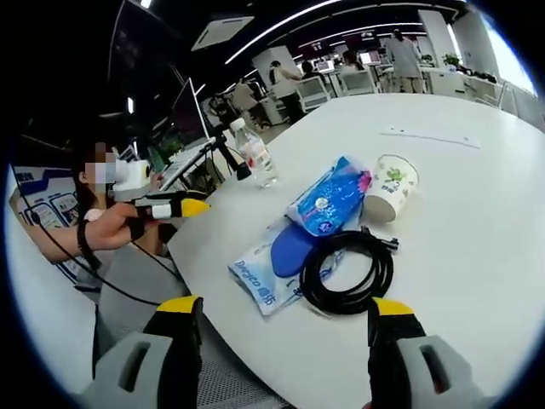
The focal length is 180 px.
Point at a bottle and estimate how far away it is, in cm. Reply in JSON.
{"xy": [250, 145], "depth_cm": 36.6}
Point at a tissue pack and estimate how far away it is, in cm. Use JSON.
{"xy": [329, 202], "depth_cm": 26.1}
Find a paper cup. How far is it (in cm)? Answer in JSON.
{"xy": [396, 178], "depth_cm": 20.0}
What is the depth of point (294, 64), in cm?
334.2
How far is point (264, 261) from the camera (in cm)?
26.8
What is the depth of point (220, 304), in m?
0.25
